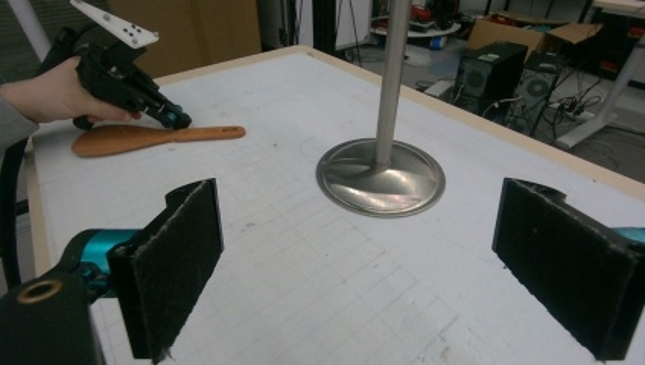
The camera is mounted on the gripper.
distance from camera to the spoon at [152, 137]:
17.6 inches
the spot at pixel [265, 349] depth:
8.9 inches
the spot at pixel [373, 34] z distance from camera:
116.6 inches
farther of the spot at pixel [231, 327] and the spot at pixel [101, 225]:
the spot at pixel [101, 225]
